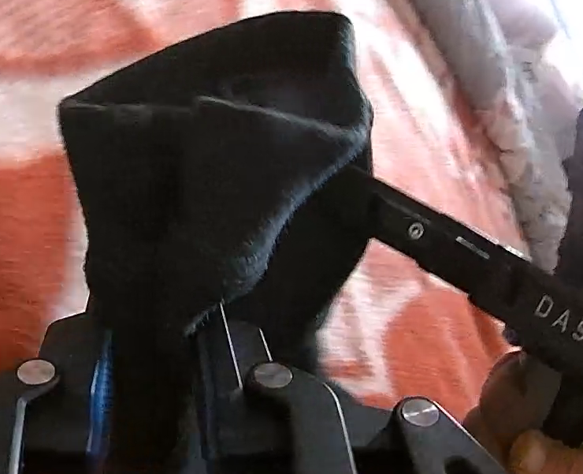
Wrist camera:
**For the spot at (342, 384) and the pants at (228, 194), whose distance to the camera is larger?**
spot at (342, 384)

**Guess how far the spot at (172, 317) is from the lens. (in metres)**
0.103

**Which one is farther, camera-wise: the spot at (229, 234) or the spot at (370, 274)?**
spot at (370, 274)

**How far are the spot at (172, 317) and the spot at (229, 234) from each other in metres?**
0.022

